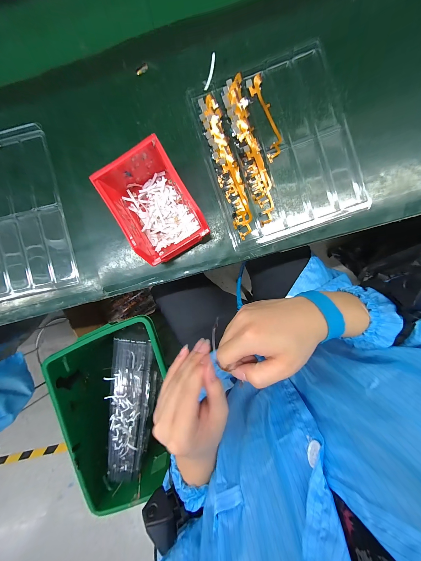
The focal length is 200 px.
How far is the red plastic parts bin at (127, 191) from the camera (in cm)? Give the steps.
Edges: (121, 155), (181, 253)
Actual size ≈ 17.2 cm
Size in pixels = √((181 − 121)² + (253 − 155)²) = 115 px
Depth = focal length × actual size / size in pixels = 200 × 17.2 / 115 = 29.9 cm
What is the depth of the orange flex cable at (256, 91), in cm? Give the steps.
Edges: (253, 76), (277, 156)
Actual size ≈ 13.2 cm
Size in pixels = √((277 − 253)² + (156 − 76)²) = 84 px
Depth = focal length × actual size / size in pixels = 200 × 13.2 / 84 = 31.4 cm
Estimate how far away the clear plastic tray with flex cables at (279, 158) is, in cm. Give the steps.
Edges: (259, 68), (311, 229)
Actual size ≈ 27.2 cm
Size in pixels = √((311 − 259)² + (229 − 68)²) = 169 px
Depth = focal length × actual size / size in pixels = 200 × 27.2 / 169 = 32.2 cm
